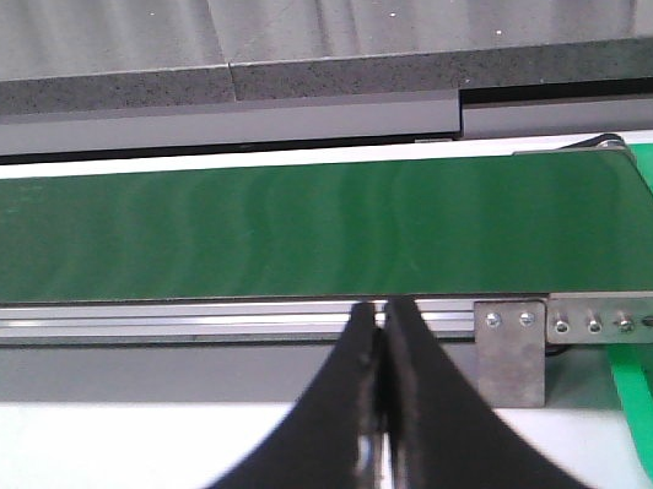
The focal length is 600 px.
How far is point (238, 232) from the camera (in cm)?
36.3
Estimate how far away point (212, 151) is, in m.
0.65
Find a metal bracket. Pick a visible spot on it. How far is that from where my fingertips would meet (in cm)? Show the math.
Where the fingertips would meet: pixel (393, 346), depth ≈ 11.7 cm
Metal bracket: pixel (508, 326), depth ≈ 29.3 cm
Ahead = object depth − fingertip depth = 29.3 − 11.7 = 17.6 cm
Right of the fingertips ≈ 6.0 cm
Down from the fingertips ≈ 3.9 cm
Total distance = √(ahead² + right² + down²) = √(17.6² + 6.0² + 3.9²) = 19.0 cm
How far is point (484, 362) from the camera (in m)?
0.31
